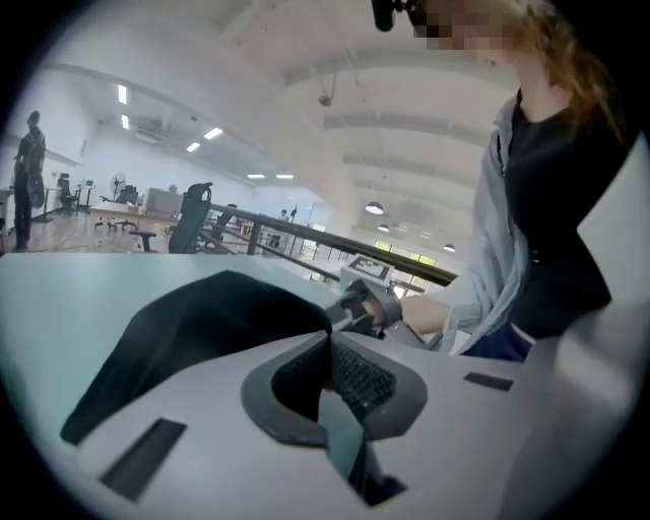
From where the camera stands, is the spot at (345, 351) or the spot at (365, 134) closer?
spot at (345, 351)
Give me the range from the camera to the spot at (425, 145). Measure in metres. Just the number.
2.7
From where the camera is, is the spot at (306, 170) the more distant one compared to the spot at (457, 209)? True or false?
false
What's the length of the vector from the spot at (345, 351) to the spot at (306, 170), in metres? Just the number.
4.0
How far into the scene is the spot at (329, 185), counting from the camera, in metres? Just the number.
4.5
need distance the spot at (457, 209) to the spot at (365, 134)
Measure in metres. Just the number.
3.9
